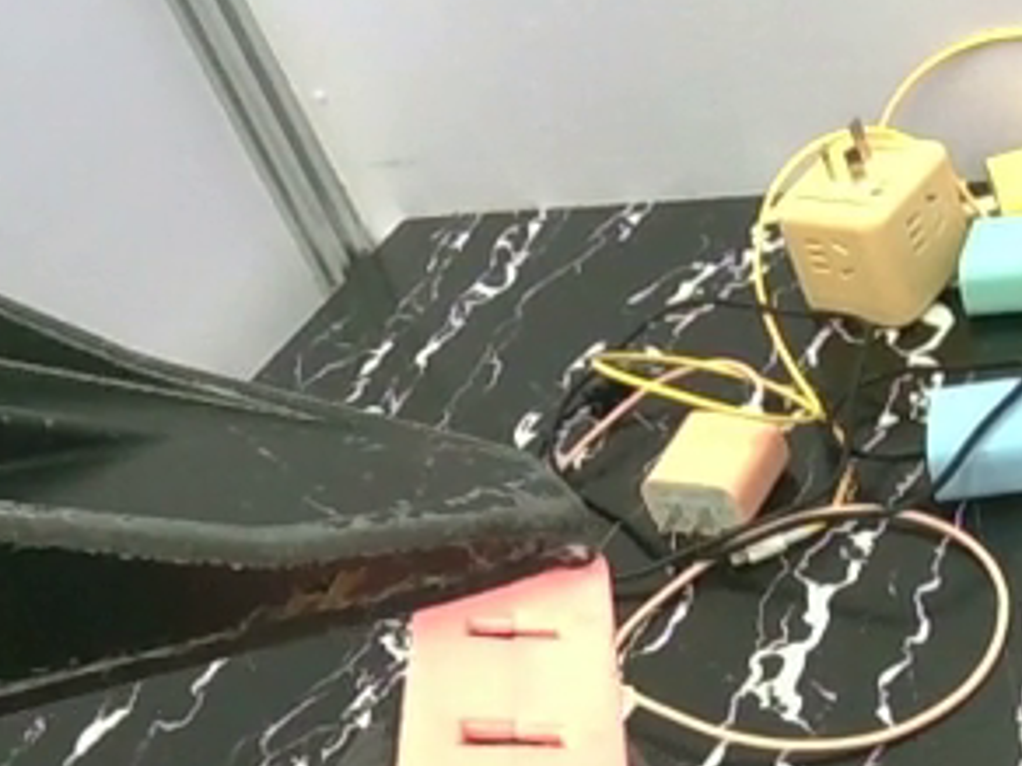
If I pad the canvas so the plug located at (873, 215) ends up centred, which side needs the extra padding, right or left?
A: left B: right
B: right
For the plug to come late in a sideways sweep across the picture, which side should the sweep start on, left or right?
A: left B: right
A: left
